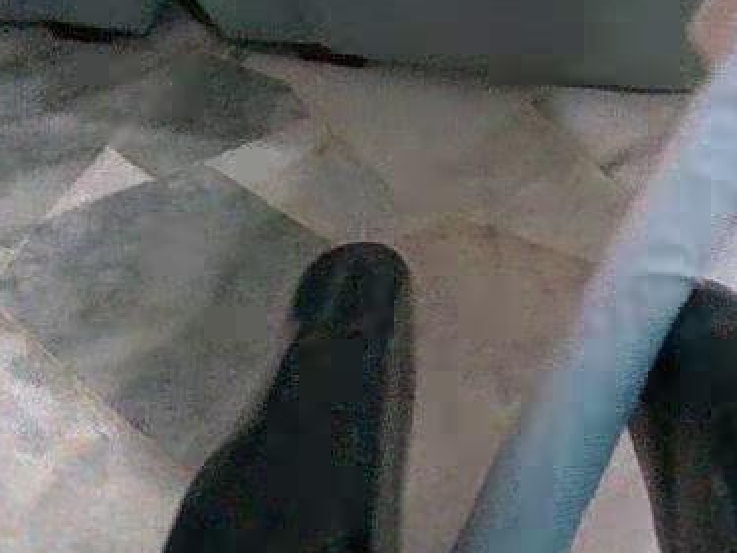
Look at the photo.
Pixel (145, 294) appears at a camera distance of 96cm.
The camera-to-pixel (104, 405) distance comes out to 89cm.
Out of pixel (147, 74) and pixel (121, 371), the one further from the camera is pixel (147, 74).
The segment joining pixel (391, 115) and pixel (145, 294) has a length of 38cm.
